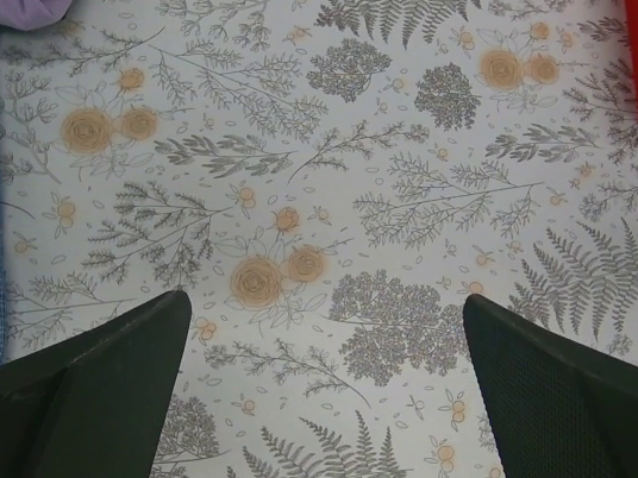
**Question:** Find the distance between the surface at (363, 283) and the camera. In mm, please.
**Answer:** 374 millimeters

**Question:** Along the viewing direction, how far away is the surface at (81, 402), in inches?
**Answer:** 3.4 inches

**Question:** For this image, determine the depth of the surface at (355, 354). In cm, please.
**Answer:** 36.3 centimeters

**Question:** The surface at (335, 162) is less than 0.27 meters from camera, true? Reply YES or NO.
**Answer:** NO

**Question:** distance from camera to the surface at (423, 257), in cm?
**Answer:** 38.2 centimeters

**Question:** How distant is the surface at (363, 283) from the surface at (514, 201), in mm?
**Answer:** 151 millimeters

